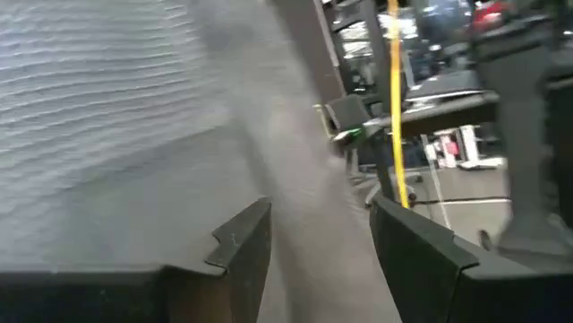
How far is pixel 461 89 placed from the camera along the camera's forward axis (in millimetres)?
701

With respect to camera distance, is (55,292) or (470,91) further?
(470,91)

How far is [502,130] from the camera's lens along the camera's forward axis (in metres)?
0.351

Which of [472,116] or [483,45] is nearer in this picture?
[483,45]

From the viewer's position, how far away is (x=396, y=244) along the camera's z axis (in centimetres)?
8.4

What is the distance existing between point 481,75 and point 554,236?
202 mm

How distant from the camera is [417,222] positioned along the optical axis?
8.2 centimetres

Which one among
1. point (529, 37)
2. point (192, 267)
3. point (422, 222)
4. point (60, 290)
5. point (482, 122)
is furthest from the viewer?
point (482, 122)

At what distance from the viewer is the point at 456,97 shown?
0.713m

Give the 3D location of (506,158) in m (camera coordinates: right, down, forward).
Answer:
(0.266, -0.007, 0.351)

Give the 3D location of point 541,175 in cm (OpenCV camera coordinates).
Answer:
(29.3, 1.3, 33.2)

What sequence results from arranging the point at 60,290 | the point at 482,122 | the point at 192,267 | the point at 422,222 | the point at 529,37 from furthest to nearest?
the point at 482,122, the point at 529,37, the point at 422,222, the point at 192,267, the point at 60,290

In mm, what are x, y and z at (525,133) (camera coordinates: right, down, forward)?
(278, -37, 337)

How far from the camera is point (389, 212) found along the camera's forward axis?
90mm

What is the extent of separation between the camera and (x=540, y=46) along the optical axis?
32.1 cm

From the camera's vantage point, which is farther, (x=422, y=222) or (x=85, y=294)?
(x=422, y=222)

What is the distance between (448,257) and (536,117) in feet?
1.235

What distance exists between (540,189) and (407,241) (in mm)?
363

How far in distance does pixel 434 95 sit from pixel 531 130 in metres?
0.457

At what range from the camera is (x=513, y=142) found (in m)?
0.344

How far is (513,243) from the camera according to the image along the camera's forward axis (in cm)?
33.7

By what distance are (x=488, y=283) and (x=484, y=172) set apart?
2917 millimetres
